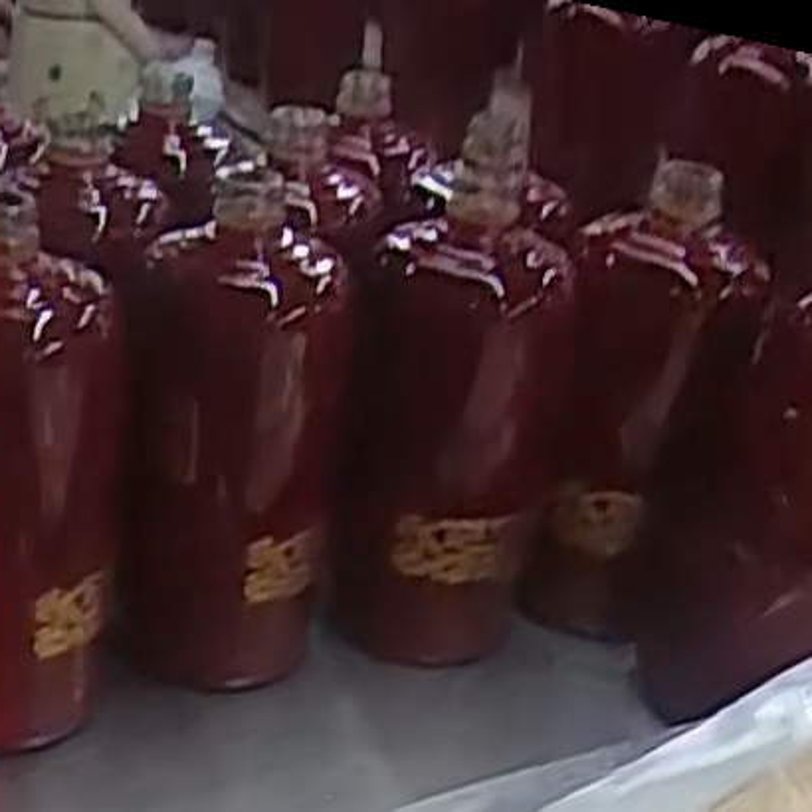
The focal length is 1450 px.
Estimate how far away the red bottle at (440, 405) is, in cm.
56.3
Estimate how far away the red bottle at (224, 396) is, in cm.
53.8
